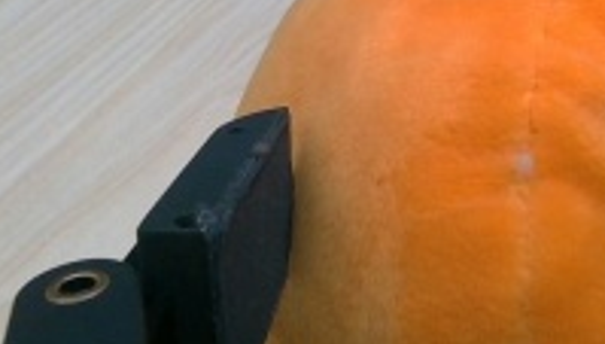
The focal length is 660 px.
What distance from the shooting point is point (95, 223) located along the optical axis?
0.678ft

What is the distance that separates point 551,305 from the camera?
0.077m

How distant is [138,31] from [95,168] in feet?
0.227

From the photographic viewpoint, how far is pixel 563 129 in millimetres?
81

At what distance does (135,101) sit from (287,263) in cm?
15.9

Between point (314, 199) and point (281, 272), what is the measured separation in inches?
0.42

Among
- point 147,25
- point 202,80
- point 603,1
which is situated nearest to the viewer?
point 603,1

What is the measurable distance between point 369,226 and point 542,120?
0.026 metres

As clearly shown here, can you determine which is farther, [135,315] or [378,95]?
[378,95]

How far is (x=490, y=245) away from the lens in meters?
0.079

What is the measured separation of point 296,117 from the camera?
0.324ft

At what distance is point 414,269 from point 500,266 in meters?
0.010

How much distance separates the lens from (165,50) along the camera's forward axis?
0.840ft

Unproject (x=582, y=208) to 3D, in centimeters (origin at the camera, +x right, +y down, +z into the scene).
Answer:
(3.5, 0.5, 8.0)

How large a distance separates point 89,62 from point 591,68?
209 millimetres

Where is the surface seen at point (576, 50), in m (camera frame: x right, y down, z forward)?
(0.037, -0.016, 0.084)

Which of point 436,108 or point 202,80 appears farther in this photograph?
point 202,80

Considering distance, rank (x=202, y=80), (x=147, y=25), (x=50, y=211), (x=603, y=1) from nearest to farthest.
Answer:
1. (x=603, y=1)
2. (x=50, y=211)
3. (x=202, y=80)
4. (x=147, y=25)

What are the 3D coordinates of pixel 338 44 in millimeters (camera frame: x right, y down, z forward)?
(5, -19, 96)

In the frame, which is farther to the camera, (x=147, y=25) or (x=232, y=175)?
(x=147, y=25)

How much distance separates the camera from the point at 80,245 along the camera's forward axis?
202 mm

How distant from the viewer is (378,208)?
85 mm

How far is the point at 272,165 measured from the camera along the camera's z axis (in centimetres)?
8.6
